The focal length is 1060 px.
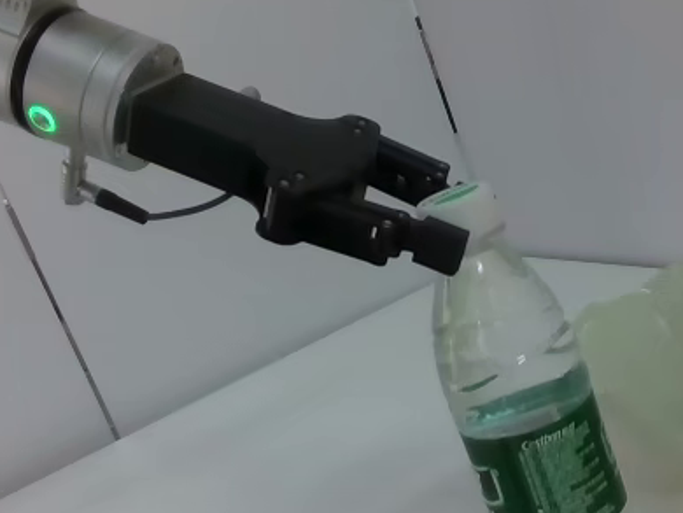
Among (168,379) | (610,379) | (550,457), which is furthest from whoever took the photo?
(168,379)

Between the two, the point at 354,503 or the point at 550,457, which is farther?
the point at 354,503

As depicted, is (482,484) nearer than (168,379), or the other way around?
(482,484)

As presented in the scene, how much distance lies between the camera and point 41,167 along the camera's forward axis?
2.922ft

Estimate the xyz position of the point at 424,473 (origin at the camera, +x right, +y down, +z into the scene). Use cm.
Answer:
(4.9, 12.8, 61.8)

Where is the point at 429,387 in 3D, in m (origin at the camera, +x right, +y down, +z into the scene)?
(0.063, 0.094, 0.749)

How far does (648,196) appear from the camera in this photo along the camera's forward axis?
80.9 cm

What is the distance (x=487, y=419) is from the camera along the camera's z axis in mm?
428

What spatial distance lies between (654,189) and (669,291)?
0.645 feet

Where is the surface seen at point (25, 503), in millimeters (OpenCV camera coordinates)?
(-240, 189, 825)

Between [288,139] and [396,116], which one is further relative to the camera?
[396,116]

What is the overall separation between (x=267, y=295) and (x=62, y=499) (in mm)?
266

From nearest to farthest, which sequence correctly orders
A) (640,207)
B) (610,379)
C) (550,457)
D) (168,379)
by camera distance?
(550,457) < (610,379) < (640,207) < (168,379)

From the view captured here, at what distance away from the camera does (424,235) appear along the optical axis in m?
0.409

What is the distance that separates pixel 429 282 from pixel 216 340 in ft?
0.716

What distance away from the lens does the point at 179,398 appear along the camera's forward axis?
95.2 cm

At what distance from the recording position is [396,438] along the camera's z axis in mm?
683

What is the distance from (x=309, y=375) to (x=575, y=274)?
0.241 metres

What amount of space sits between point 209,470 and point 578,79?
40.9cm

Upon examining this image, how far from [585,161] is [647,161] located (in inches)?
2.91

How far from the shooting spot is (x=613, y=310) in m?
0.611

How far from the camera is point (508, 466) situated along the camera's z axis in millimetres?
430

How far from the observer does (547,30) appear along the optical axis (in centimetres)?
83.6
